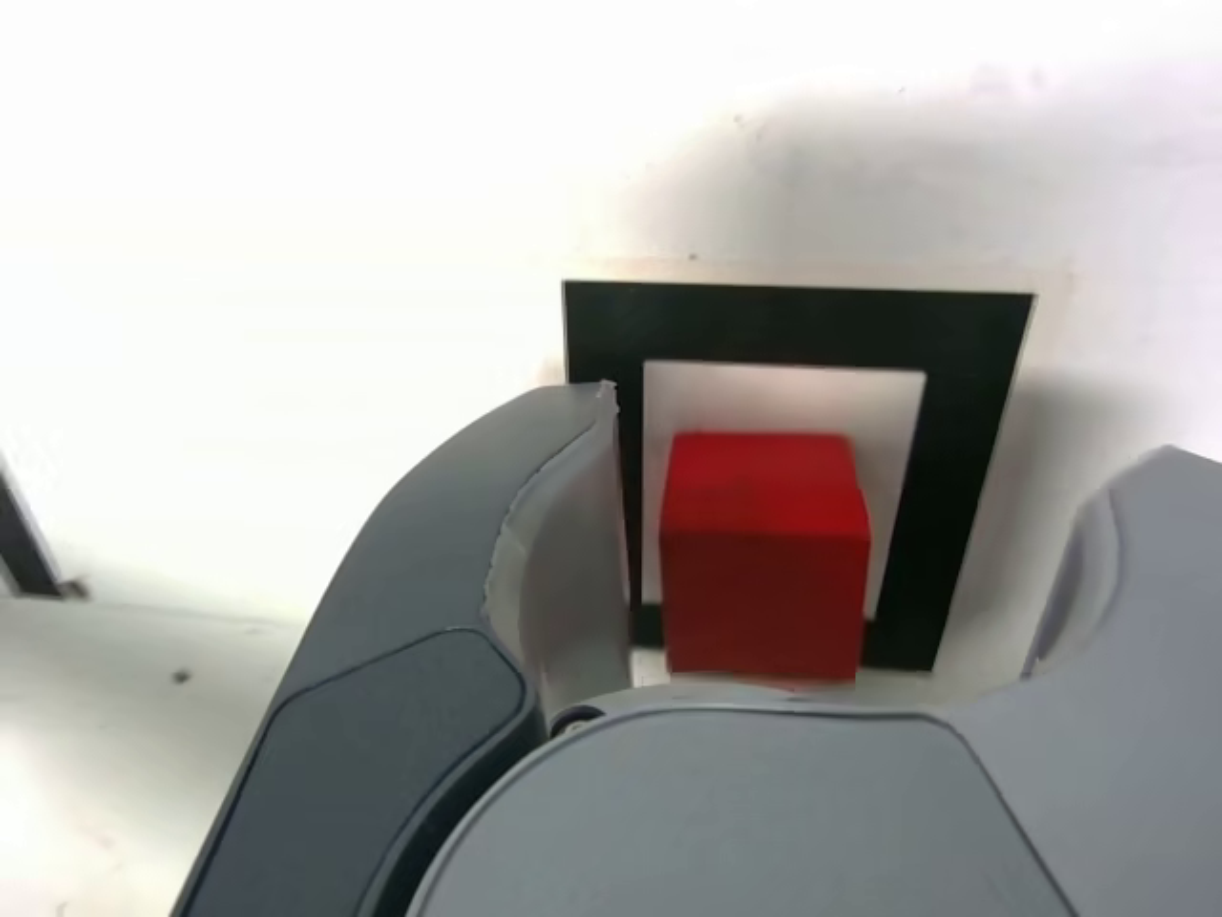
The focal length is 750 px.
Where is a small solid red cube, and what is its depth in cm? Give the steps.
Position in the image: (766, 524)
Endpoints: (661, 556), (867, 556)
Size in pixels = 867 - 661 = 206 px
Real size: about 4.0 cm
Distance = focal length * real size / size in pixels = 750 * 4.0 / 206 = 14.6 cm
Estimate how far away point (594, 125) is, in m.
0.147
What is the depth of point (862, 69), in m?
0.135
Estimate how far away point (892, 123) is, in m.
0.139
